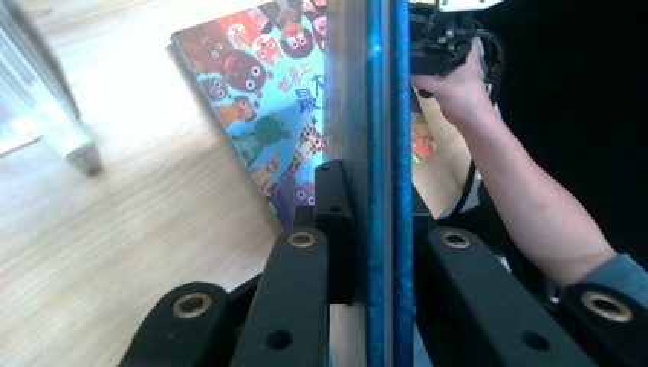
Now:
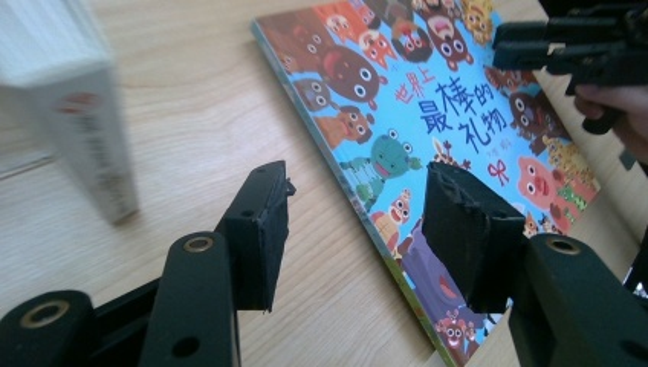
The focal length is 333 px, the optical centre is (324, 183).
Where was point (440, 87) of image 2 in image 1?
[316, 77]
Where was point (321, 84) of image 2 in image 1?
[221, 82]
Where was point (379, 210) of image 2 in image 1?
[257, 166]
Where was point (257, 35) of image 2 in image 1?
[175, 46]
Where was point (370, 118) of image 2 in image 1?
[256, 104]
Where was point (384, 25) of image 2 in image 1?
[275, 28]
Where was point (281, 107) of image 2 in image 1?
[195, 94]
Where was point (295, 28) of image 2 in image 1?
[203, 38]
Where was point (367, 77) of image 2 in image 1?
[257, 73]
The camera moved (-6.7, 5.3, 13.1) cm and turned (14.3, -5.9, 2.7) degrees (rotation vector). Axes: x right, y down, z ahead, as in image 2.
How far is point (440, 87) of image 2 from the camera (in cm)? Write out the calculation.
Same point in image 1: (316, 77)
Lens distortion: small
With the camera's turn undone = (316, 77) rotated by (-14.3, 5.9, -2.7) degrees = (347, 163)
Parallax in x = 347 - 440 = -93 px
Pixels from centre = 347 - 324 = 23 px
Depth = (focal length * move right - pixels from centre * move ahead) / parallax = (333 * (-6.7) - 23 * 13.1) / (-93) = (-2231.1 - 301.3) / (-93) = -2532.4 / (-93) = 27.2 cm
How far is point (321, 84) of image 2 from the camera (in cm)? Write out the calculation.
Same point in image 1: (221, 82)
Lens distortion: small
With the camera's turn undone = (221, 82) rotated by (-14.3, 5.9, -2.7) degrees = (259, 173)
Parallax in y = 173 - 84 = 89 px
Pixels from centre = 173 - 183 = -10 px
Depth = (focal length * move down - pixels from centre * move ahead) / parallax = (333 * 5.3 - (-10) * 13.1) / 89 = (1764.9 - (-131)) / 89 = 1895.9 / 89 = 21.3 cm
